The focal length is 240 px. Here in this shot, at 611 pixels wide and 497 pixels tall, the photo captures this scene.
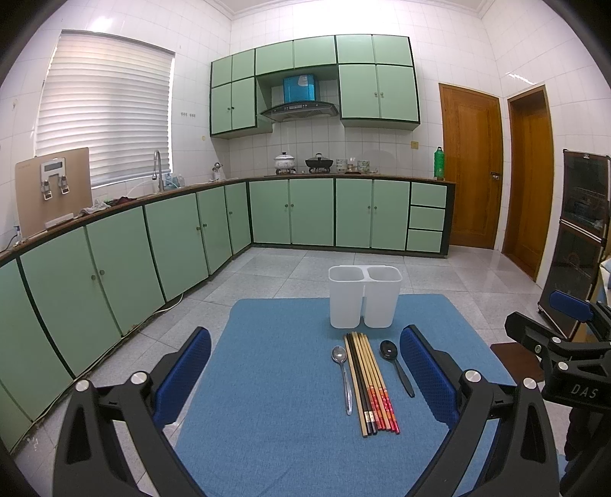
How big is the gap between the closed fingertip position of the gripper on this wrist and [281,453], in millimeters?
248

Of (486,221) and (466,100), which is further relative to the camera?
(486,221)

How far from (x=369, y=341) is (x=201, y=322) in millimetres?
1165

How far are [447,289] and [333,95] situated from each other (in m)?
2.303

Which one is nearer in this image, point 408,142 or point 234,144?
point 408,142

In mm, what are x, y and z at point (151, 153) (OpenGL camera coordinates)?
(-1372, 944, -1610)

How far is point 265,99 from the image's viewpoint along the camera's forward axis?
7.287 feet

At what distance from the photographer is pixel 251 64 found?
1863 mm

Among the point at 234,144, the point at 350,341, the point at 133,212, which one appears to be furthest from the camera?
the point at 234,144

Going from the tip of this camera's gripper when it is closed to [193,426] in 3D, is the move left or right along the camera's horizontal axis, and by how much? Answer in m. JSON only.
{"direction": "left", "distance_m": 0.168}

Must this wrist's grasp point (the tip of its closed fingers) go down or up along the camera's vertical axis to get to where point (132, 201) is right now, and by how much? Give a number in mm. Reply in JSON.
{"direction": "up", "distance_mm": 373}

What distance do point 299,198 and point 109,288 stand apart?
1827mm

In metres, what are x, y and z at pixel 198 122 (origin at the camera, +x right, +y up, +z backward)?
(-1.181, 1.524, -2.082)

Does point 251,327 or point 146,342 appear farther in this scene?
point 146,342

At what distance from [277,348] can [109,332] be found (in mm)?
1164

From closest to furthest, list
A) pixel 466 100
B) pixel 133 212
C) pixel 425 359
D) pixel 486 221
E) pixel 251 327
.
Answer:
pixel 425 359, pixel 251 327, pixel 133 212, pixel 466 100, pixel 486 221

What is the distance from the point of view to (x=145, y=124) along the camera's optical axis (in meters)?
1.454

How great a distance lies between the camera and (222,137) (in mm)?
2473

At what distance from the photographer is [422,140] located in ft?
6.883

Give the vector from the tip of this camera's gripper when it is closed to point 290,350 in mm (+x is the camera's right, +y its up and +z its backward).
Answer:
(-26, -143, -301)

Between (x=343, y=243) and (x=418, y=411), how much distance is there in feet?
6.843

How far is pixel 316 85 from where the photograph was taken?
6.698ft

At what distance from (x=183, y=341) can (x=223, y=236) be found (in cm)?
107.7

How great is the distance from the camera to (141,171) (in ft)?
5.087

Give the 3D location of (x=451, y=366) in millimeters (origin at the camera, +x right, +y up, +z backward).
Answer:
(57, -42, -71)

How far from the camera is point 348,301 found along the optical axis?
0.450 metres

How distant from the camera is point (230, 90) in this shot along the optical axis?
6.693 feet
